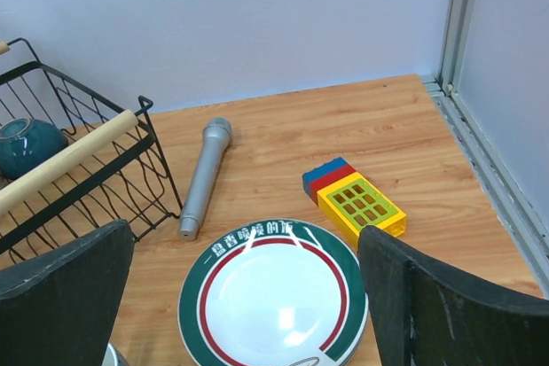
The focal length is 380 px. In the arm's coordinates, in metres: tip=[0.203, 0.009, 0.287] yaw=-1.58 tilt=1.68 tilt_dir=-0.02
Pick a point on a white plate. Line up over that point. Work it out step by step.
White plate: pixel (273, 300)
Where the gripper would land: below the picture
Error right in the picture ≈ -0.026 m
Error up in the picture ≈ 0.117 m
Picture right, in the arm's axes = (cos(yaw), sin(yaw)) = (cos(-1.58), sin(-1.58)) = (-0.009, -1.000)
Picture up, in the arm's axes = (-sin(yaw), cos(yaw)) = (1.000, -0.009)
Move = error right × picture right + error up × picture up = -0.026 × (-0.009, -1.000) + 0.117 × (1.000, -0.009) = (0.117, 0.025) m
New position = tip + move = (0.203, 0.009) + (0.117, 0.025) = (0.320, 0.034) m
Length of the move = √(0.117² + 0.025²) = 0.120 m
Lined up before the move (within 0.02 m)? 0.120 ≥ 0.02, so no
